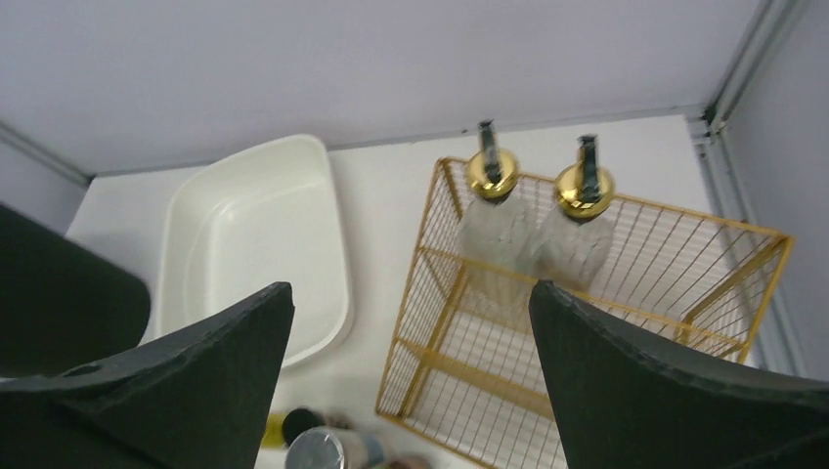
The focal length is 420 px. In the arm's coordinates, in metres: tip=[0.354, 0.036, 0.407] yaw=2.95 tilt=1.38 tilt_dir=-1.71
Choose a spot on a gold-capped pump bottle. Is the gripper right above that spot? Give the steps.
Gold-capped pump bottle: pixel (577, 232)
Spot straight below the gripper: (504, 409)
Error right in the image ≈ 0.078 m
Error up in the image ≈ 0.082 m
Image right, in the arm's axes = (cos(yaw), sin(yaw)) = (cos(2.95), sin(2.95)) = (-0.982, 0.190)
Image up, in the arm's axes = (-sin(yaw), cos(yaw)) = (-0.190, -0.982)
Move = error right * image right + error up * image up = 0.078 * (-0.982, 0.190) + 0.082 * (-0.190, -0.982) = (-0.092, -0.066) m
Goal = tip + move = (0.354, 0.036) + (-0.092, -0.066) = (0.262, -0.030) m
Distance to move = sqrt((-0.092)^2 + (-0.066)^2) = 0.113 m
Lined up (within 0.02 m)? 0.113 >= 0.02, so no
